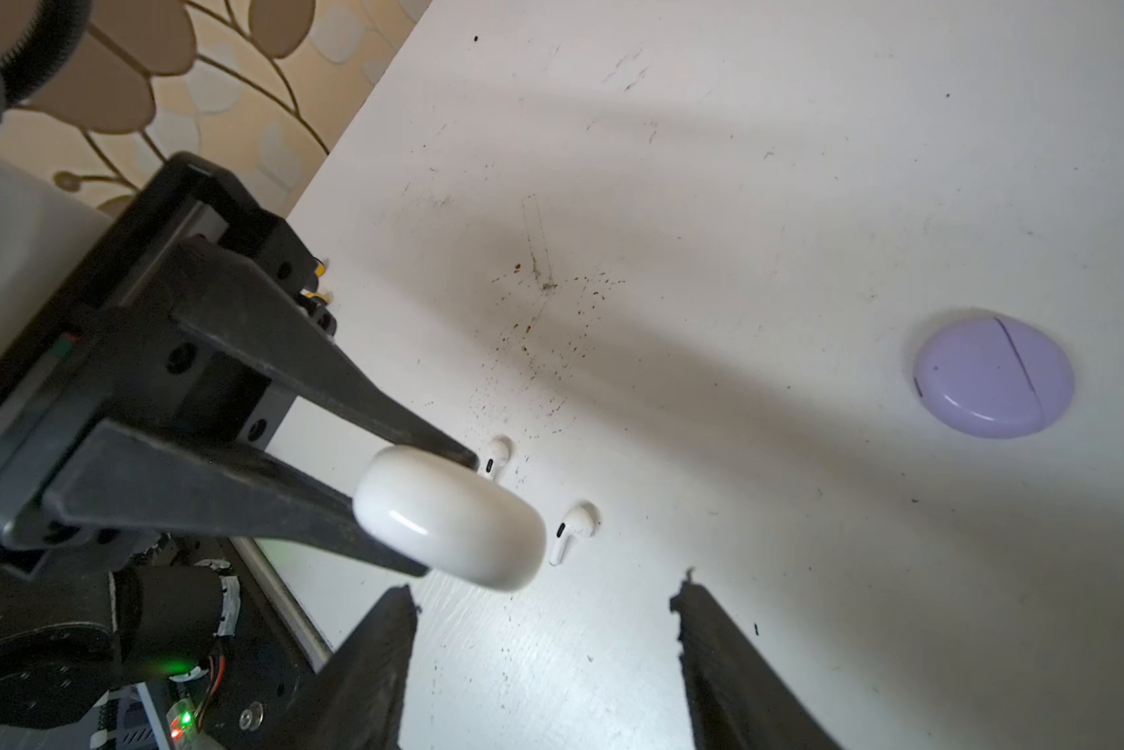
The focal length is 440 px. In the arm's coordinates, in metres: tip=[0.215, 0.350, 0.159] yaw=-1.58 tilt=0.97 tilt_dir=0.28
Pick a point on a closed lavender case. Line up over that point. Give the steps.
Closed lavender case: pixel (994, 377)
Where the gripper would land: (656, 594)
Error right in the picture: about 0.150 m
Error up in the picture: about 0.074 m
Picture right, in the arm's axes = (cos(yaw), sin(yaw)) = (cos(-1.58), sin(-1.58)) = (-0.009, -1.000)
Picture up, in the arm's axes = (-sin(yaw), cos(yaw)) = (1.000, -0.009)
Move = error right * picture right + error up * picture up = 0.150 * (-0.009, -1.000) + 0.074 * (1.000, -0.009) = (0.073, -0.151) m
Goal = tip + move = (0.215, 0.350) + (0.073, -0.151) = (0.288, 0.199) m
Length of the move = sqrt(0.073^2 + (-0.151)^2) = 0.168 m
Already lined up (within 0.02 m)? 0.168 >= 0.02, so no
